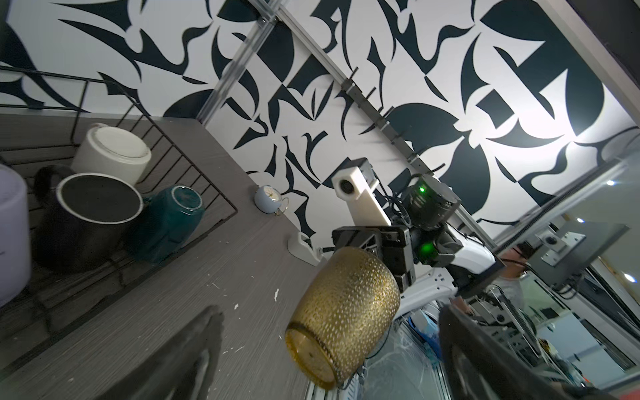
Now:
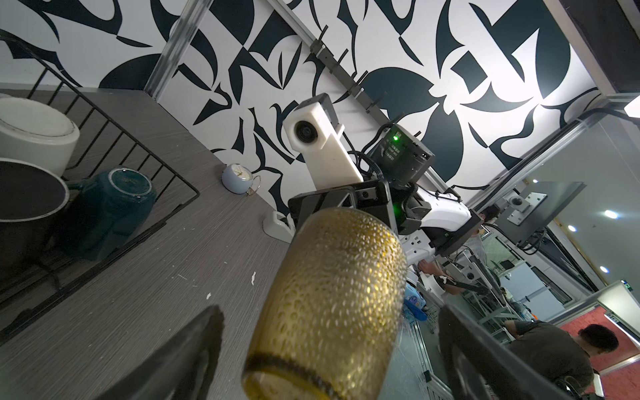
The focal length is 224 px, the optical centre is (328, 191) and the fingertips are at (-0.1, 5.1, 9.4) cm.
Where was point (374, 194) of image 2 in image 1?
[396, 237]
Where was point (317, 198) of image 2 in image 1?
[352, 234]
